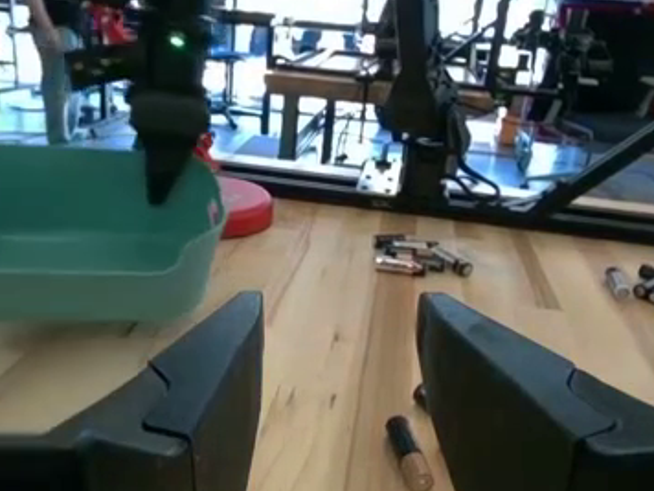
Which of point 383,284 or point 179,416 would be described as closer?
point 179,416

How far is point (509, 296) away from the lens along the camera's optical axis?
0.515m

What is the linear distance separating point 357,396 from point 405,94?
401 millimetres

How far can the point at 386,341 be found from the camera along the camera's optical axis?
1.395 feet

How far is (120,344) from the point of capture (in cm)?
39.1

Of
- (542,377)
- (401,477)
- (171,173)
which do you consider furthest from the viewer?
(171,173)

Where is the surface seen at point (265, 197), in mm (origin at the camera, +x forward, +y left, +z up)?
(628, 66, 51)

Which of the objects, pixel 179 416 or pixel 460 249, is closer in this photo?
pixel 179 416

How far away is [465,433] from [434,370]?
13mm

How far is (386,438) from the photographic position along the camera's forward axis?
1.094 ft

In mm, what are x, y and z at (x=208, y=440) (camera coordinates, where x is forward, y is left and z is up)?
(64, 13, -21)

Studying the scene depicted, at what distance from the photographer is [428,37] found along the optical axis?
2.015 feet

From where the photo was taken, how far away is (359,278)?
0.513m

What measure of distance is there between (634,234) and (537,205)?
0.349 feet

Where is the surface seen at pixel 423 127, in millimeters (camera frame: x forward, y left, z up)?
(680, -108, 134)

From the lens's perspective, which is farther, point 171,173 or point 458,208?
point 458,208

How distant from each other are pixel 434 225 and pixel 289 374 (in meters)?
0.337

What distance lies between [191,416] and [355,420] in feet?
0.959

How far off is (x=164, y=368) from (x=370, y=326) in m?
0.371

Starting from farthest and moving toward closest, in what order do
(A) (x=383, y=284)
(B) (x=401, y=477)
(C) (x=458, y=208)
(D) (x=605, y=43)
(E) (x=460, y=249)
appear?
1. (D) (x=605, y=43)
2. (C) (x=458, y=208)
3. (E) (x=460, y=249)
4. (A) (x=383, y=284)
5. (B) (x=401, y=477)

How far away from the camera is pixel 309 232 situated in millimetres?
599

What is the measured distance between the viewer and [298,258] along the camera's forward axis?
54.0cm

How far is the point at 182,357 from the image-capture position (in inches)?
3.04
